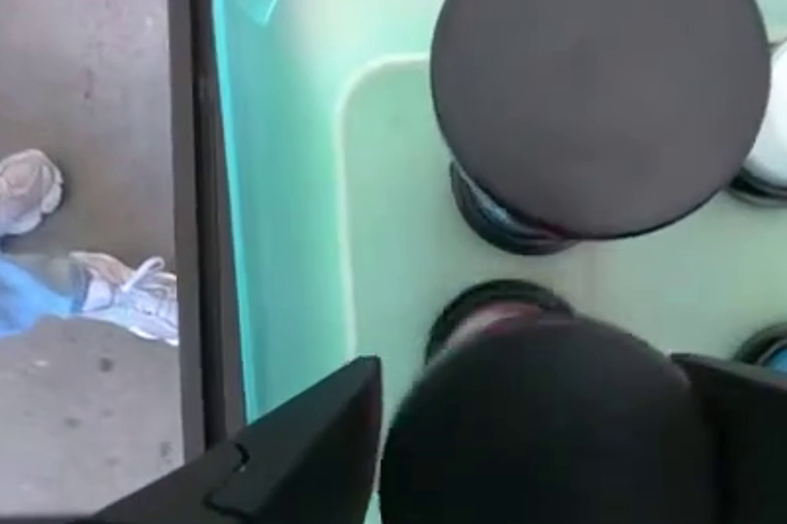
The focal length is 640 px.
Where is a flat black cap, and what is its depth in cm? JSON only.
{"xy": [548, 497], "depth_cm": 8.1}
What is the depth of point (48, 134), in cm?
98.5
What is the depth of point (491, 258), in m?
0.19
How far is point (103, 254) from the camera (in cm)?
97.6
